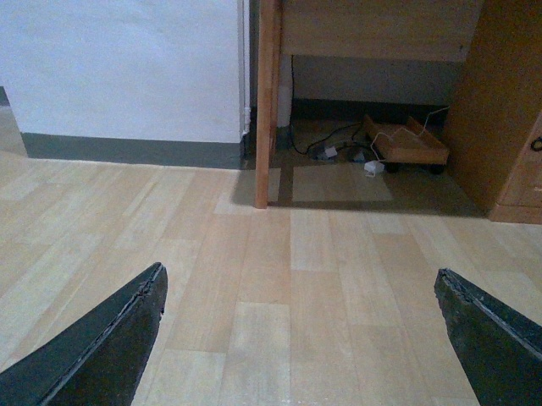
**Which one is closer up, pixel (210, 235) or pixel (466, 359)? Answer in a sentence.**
In the depth comparison of pixel (210, 235) and pixel (466, 359), the closer one is pixel (466, 359).

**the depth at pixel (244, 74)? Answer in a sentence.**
The distance between the camera and pixel (244, 74) comes out to 1.084 m.

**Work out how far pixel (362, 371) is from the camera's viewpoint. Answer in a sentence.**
The camera sees pixel (362, 371) at a depth of 0.619 m.

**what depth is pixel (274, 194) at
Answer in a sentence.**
The depth of pixel (274, 194) is 1.169 m.

